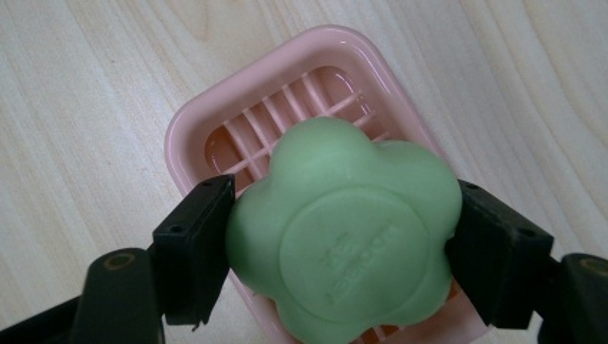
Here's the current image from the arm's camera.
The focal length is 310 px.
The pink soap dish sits 0.122 m from the camera.
